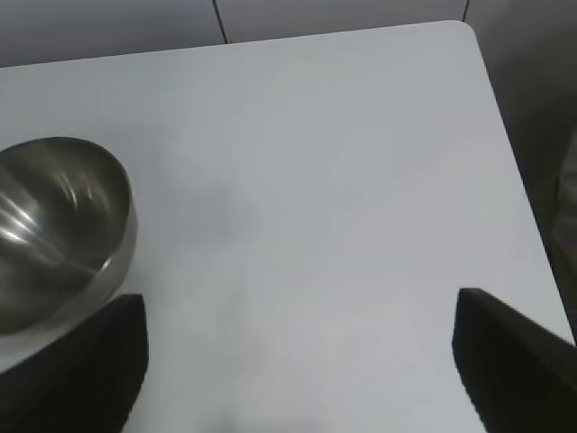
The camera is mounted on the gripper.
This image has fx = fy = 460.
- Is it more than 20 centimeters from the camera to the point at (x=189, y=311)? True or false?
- True.
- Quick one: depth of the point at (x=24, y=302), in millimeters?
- About 428 millimeters.
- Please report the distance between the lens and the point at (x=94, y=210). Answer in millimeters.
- About 483 millimeters.
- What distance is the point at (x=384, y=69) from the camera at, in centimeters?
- About 59.7 centimeters.
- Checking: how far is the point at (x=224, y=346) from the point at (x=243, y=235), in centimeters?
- About 11.3 centimeters.
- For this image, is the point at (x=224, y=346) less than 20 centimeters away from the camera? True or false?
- False.
